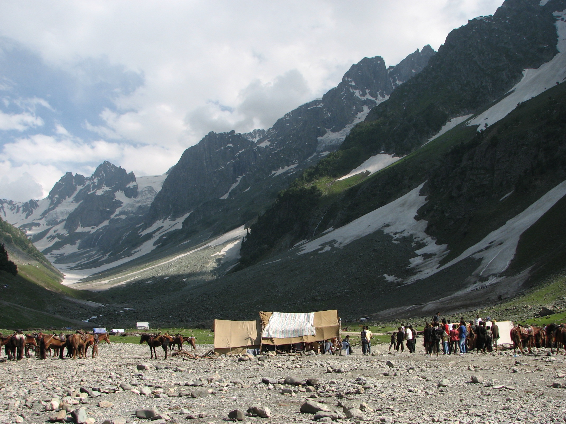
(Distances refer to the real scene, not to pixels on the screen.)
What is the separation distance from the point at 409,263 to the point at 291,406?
226 ft

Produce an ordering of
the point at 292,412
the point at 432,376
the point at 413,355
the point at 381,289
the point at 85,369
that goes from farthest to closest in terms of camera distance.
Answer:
the point at 381,289
the point at 413,355
the point at 85,369
the point at 432,376
the point at 292,412

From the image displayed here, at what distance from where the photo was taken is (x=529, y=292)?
148 ft

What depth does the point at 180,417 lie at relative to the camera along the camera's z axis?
38.5 ft

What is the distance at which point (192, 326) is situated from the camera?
214ft

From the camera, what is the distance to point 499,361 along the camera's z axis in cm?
2198

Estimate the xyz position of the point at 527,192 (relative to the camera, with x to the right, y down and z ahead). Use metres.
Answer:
(45.70, -3.64, 76.57)

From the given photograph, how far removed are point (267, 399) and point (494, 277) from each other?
51.3 metres

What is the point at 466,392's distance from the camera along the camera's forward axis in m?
14.3

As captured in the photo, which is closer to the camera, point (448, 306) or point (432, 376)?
point (432, 376)

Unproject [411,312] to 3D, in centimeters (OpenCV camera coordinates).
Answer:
(1683, 1319, 5386)

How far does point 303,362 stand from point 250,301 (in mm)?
53683

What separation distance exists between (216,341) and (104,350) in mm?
10984

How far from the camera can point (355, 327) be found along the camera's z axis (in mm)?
51304

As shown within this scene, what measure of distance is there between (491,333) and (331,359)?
1102 cm

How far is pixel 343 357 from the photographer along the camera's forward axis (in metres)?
28.0

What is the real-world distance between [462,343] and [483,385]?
13219mm

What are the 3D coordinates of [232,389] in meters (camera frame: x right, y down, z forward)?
(-1.95, 6.90, 15.93)

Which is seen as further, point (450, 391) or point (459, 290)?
point (459, 290)

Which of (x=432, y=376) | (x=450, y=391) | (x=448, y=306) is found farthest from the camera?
(x=448, y=306)

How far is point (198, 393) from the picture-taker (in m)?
14.6

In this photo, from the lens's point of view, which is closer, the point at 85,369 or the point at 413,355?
the point at 85,369

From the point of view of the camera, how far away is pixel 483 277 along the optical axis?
188 ft
